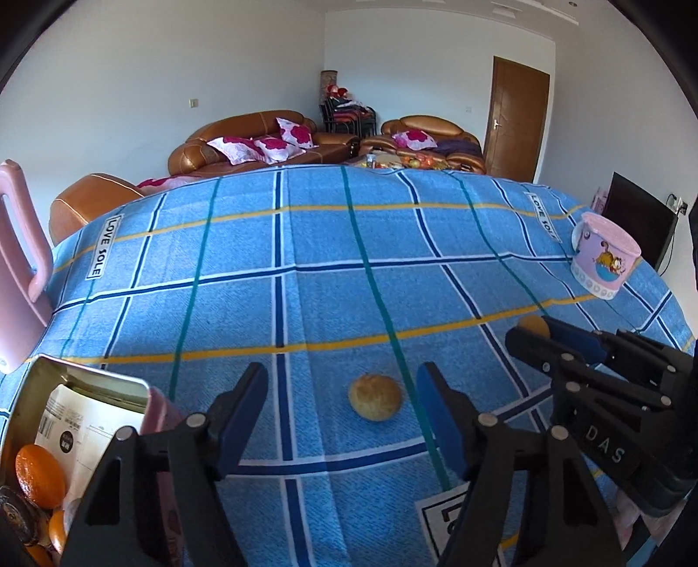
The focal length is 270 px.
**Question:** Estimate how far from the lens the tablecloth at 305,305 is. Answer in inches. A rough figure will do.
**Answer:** The camera is 8 in from the tablecloth at 305,305.

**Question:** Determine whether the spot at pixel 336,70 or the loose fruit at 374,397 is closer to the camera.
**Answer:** Closer: the loose fruit at 374,397

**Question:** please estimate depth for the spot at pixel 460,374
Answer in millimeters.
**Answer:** I'd say 160 mm.

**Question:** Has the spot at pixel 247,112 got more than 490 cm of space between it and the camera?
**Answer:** nope

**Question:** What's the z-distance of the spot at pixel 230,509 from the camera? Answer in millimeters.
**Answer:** I'd estimate 95 mm.

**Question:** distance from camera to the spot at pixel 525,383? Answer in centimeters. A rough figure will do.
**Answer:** Estimated at 15 cm.

